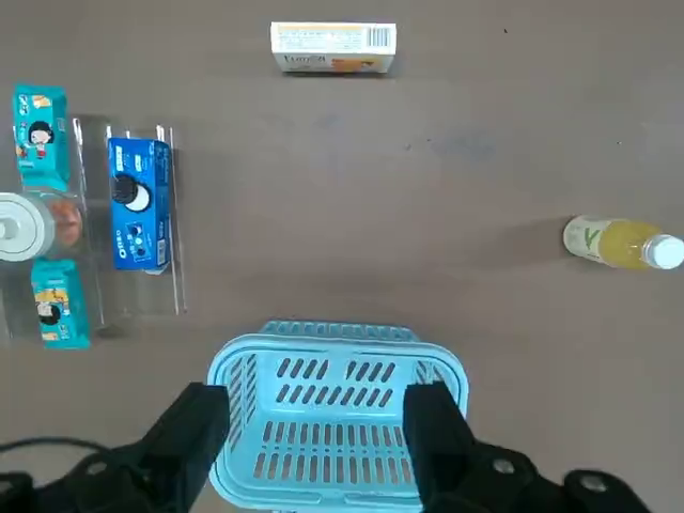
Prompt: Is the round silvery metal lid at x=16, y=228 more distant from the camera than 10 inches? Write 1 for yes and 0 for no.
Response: 1

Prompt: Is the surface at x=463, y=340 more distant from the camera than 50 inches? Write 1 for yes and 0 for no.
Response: 0

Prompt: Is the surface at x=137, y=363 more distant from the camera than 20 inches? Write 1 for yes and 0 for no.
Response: 1

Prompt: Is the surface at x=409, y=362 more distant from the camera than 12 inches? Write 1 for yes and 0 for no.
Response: 1

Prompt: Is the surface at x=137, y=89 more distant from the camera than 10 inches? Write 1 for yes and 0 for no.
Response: 1

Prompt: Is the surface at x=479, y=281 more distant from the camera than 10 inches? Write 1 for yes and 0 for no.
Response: 1

